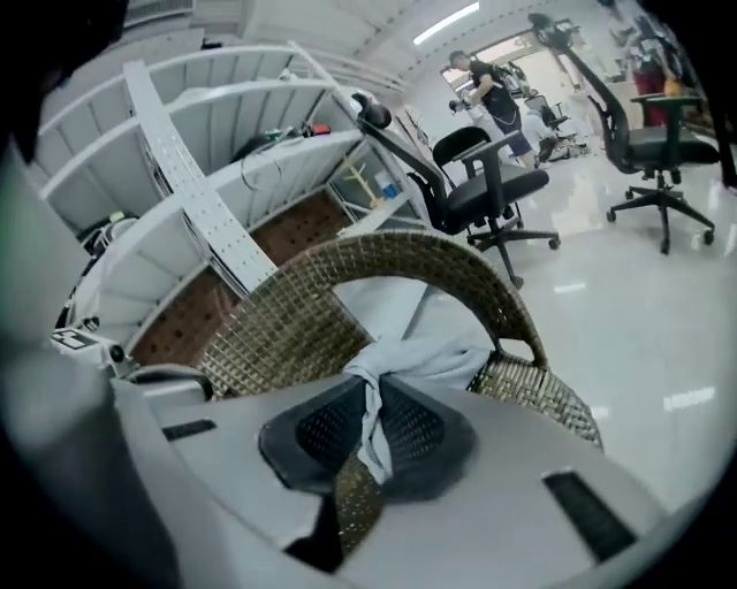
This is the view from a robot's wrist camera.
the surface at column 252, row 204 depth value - 67.6 cm
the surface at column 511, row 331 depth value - 19.0 cm
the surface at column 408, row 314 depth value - 81.7 cm
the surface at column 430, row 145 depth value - 233.2 cm
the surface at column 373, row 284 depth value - 128.3 cm
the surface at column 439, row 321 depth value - 84.9 cm
